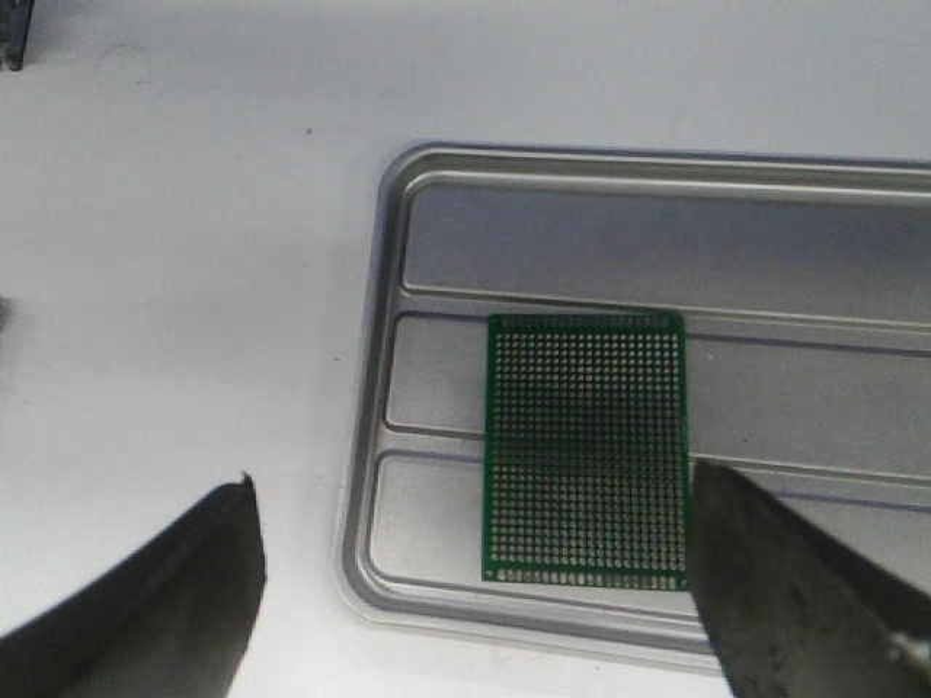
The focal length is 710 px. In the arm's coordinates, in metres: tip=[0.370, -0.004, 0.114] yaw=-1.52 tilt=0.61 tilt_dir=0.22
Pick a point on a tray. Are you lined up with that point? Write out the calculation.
Tray: pixel (438, 480)
Where the gripper would land if lowered vertically: (518, 518)
Error right in the image ≈ -0.024 m
Error up in the image ≈ 0.012 m
Image right, in the arm's axes = (cos(yaw), sin(yaw)) = (cos(-1.52), sin(-1.52)) = (0.051, -0.999)
Image up, in the arm's axes = (-sin(yaw), cos(yaw)) = (0.999, 0.051)
Move = error right · image right + error up · image up = -0.024 · (0.051, -0.999) + 0.012 · (0.999, 0.051) = (0.011, 0.025) m
Target = tip + move = (0.370, -0.004) + (0.011, 0.025) = (0.381, 0.021) m
Distance to move = √(0.011² + 0.025²) = 0.027 m
Lined up (within 0.02 m)? 0.027 ≥ 0.02, so no
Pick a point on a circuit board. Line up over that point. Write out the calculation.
Circuit board: pixel (585, 448)
Where the gripper would land if lowered vertically: (518, 518)
Error right in the image ≈ 0.021 m
Error up in the image ≈ 0.020 m
Image right, in the arm's axes = (cos(yaw), sin(yaw)) = (cos(-1.52), sin(-1.52)) = (0.051, -0.999)
Image up, in the arm's axes = (-sin(yaw), cos(yaw)) = (0.999, 0.051)
Move = error right · image right + error up · image up = 0.021 · (0.051, -0.999) + 0.020 · (0.999, 0.051) = (0.021, -0.020) m
Target = tip + move = (0.370, -0.004) + (0.021, -0.020) = (0.391, -0.024) m
Distance to move = √(0.021² + (-0.020)²) = 0.029 m
Lined up before moving (within 0.02 m)? 0.029 ≥ 0.02, so no
